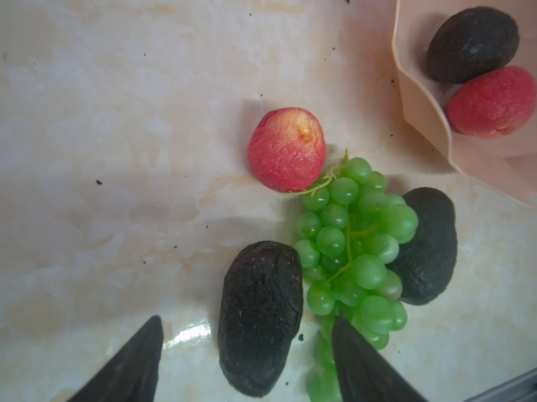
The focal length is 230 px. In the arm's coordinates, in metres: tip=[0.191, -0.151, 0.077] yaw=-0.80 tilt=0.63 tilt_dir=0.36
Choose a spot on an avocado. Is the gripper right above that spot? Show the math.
Avocado: pixel (261, 305)
Where the gripper would land: (224, 300)
Gap right in the picture ≈ 0.019 m
Gap up in the picture ≈ 0.000 m
Picture right, in the arm's axes = (cos(yaw), sin(yaw)) = (cos(-0.80), sin(-0.80)) = (0.697, -0.717)
Picture up, in the arm's axes = (-sin(yaw), cos(yaw)) = (0.717, 0.697)
Move = gap right × picture right + gap up × picture up = 0.019 × (0.697, -0.717) + 0.000 × (0.717, 0.697) = (0.013, -0.014) m
Goal = tip + move = (0.191, -0.151) + (0.013, -0.014) = (0.204, -0.165) m
Length of the move = √(0.013² + (-0.014)²) = 0.019 m
Lined up (within 0.02 m)? 0.019 < 0.02, so yes
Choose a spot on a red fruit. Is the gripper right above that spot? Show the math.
Red fruit: pixel (492, 106)
Where the gripper would land: (224, 300)
Gap right in the picture ≈ 0.233 m
Gap up in the picture ≈ 0.138 m
Picture right, in the arm's axes = (cos(yaw), sin(yaw)) = (cos(-0.80), sin(-0.80)) = (0.697, -0.717)
Picture up, in the arm's axes = (-sin(yaw), cos(yaw)) = (0.717, 0.697)
Move = gap right × picture right + gap up × picture up = 0.233 × (0.697, -0.717) + 0.138 × (0.717, 0.697) = (0.261, -0.071) m
Goal = tip + move = (0.191, -0.151) + (0.261, -0.071) = (0.452, -0.222) m
Length of the move = √(0.261² + (-0.071)²) = 0.270 m
Lined up (within 0.02 m)? 0.270 ≥ 0.02, so no
